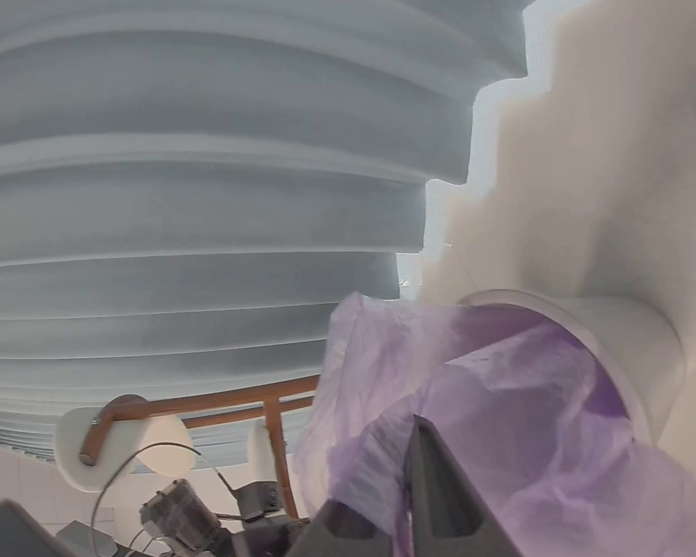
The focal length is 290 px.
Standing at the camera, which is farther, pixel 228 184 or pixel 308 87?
pixel 228 184

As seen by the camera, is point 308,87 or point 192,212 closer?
point 308,87

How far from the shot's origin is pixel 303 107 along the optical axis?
0.361m

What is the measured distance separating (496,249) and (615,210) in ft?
0.721

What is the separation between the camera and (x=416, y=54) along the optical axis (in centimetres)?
35.3

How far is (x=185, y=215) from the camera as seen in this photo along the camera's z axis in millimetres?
458

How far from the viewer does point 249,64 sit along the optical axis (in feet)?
1.068

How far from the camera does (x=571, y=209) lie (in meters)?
0.322

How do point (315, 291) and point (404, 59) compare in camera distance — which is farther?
point (315, 291)

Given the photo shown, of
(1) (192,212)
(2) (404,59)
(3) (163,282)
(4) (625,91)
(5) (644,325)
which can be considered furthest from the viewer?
(3) (163,282)

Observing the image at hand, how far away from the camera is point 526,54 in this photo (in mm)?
344

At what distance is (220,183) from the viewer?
46.9 cm

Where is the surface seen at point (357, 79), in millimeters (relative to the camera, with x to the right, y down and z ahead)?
(4, -293, 377)

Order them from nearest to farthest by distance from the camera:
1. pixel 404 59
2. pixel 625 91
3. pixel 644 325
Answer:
pixel 644 325, pixel 625 91, pixel 404 59

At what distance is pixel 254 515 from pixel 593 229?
1.635ft

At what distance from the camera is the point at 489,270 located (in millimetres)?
485

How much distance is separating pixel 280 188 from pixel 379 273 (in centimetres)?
33.6

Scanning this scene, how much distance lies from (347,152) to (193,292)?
1.441ft

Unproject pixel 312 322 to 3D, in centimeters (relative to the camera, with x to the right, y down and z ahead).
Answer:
(-10.3, 12.7, 83.1)

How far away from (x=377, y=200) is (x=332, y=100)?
23.5 cm

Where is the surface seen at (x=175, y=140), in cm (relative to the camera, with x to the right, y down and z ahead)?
(-22.1, -16.8, 32.2)

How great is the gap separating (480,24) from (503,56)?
61mm

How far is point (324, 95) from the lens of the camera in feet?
1.201
